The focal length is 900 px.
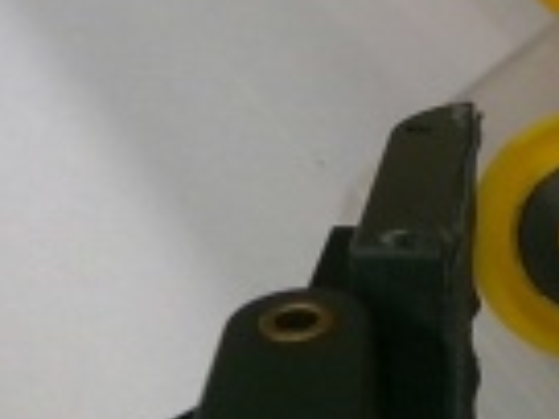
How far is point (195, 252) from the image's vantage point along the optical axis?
9.82 inches

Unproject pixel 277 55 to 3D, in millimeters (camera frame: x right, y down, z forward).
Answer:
(0, -45, 264)

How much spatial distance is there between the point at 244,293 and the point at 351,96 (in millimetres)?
61

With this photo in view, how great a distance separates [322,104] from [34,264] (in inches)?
3.35

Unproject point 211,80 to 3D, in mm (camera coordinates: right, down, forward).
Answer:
(-18, -37, 265)

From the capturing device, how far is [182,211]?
254 millimetres

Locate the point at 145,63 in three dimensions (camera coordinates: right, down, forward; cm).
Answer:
(-3.7, -4.2, 27.1)

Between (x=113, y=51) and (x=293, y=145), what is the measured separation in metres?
0.062

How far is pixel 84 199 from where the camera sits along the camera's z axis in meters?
0.261

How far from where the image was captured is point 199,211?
0.253 meters

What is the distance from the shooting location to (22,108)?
0.897 feet

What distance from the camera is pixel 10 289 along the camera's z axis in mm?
256

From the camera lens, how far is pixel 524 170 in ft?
0.277

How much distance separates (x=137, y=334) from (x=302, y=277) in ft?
0.140

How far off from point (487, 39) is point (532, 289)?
18.0 centimetres

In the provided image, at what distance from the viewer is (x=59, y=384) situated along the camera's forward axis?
0.805 feet

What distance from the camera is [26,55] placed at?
0.279 metres
